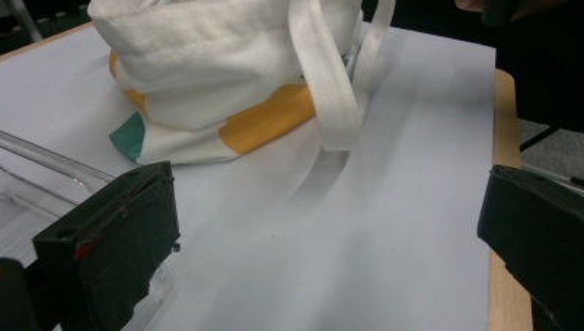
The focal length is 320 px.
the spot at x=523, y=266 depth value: 7.6 centimetres
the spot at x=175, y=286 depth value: 18.1 centimetres
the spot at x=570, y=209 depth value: 6.5 centimetres
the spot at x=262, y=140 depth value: 26.1 centimetres
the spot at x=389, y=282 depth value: 18.8 centimetres
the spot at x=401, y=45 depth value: 41.8 centimetres
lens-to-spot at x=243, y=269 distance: 19.0 centimetres
